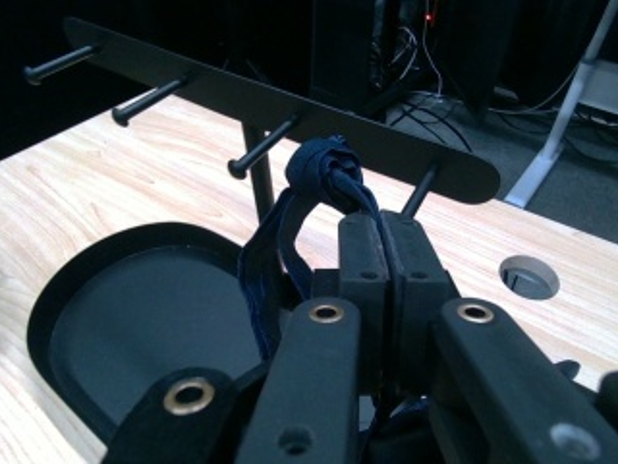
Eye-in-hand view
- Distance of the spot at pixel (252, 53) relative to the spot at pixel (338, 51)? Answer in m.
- About 0.303 m.
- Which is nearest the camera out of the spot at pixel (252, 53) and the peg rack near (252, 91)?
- The peg rack near (252, 91).
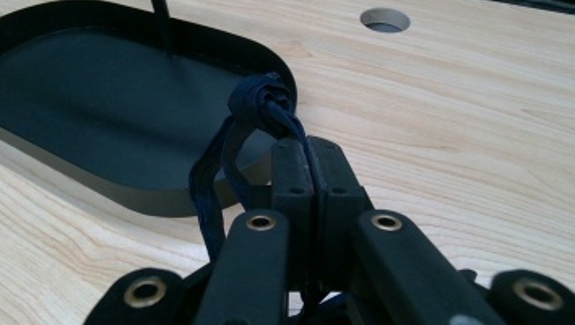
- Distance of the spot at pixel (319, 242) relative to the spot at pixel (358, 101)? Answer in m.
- About 0.211 m.
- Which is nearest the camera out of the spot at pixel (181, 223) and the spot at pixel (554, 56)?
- The spot at pixel (181, 223).
